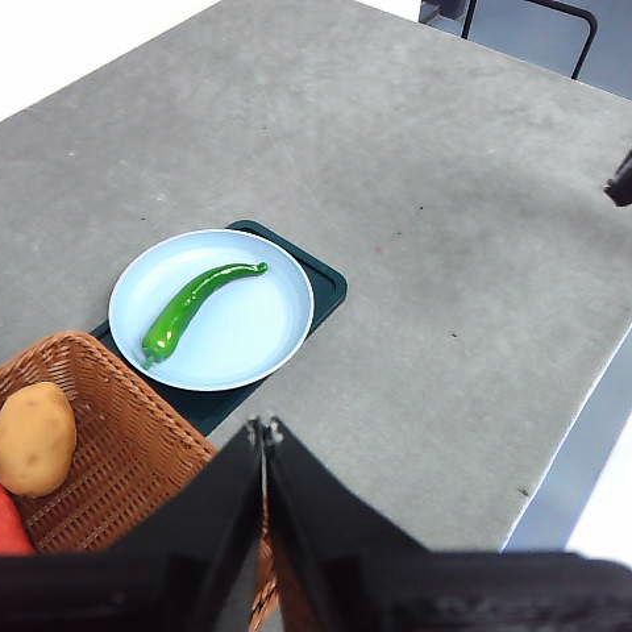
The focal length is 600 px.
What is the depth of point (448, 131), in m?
0.796
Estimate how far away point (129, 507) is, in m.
0.481
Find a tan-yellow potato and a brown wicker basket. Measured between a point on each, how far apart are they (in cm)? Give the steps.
Tan-yellow potato: pixel (33, 433), depth ≈ 45.6 cm
Brown wicker basket: pixel (138, 450), depth ≈ 50.7 cm
Offset across the image ≈ 7.3 cm
Depth offset = 50.7 − 45.6 = 5.1 cm
Straight-line distance = √(offset across the image² + depth offset²) = √(7.3² + 5.1²) = 8.9 cm
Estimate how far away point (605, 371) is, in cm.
57.0
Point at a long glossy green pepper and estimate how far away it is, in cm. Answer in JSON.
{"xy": [162, 339], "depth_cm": 57.2}
